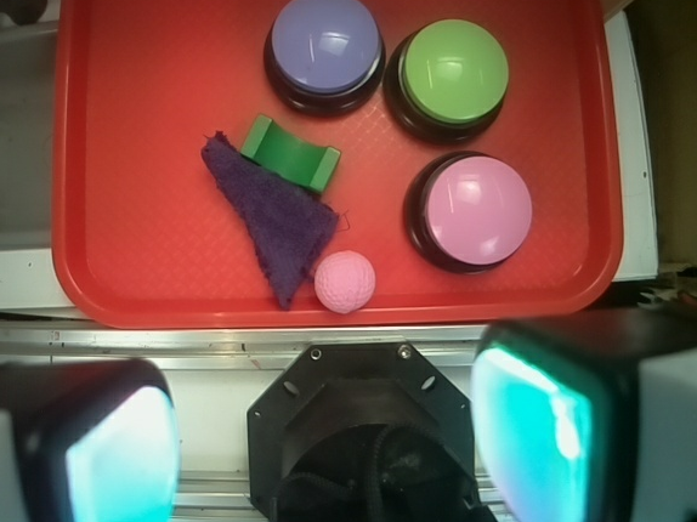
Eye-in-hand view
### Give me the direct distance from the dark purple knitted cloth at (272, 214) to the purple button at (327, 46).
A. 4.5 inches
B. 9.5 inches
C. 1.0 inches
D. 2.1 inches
A. 4.5 inches

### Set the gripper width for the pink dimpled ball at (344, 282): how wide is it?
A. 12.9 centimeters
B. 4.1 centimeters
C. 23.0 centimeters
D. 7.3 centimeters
B. 4.1 centimeters

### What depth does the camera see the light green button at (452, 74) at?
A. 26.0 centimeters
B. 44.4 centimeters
A. 26.0 centimeters

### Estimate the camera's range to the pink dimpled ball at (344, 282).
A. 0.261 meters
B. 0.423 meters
A. 0.261 meters

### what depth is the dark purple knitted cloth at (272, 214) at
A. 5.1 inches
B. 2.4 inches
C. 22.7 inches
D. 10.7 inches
D. 10.7 inches

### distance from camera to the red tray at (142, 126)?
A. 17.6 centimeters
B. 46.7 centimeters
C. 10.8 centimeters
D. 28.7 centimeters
D. 28.7 centimeters

